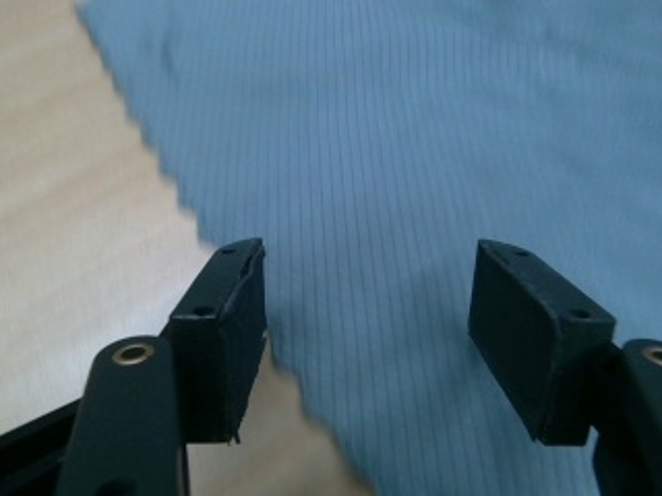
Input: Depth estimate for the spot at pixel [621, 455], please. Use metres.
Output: 0.062
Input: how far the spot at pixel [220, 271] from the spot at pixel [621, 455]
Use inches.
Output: 2.7
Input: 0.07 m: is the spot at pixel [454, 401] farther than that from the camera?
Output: yep
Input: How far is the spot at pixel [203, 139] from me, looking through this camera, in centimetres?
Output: 13.8
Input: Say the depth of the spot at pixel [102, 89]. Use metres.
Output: 0.148
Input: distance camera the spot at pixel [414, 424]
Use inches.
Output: 3.9
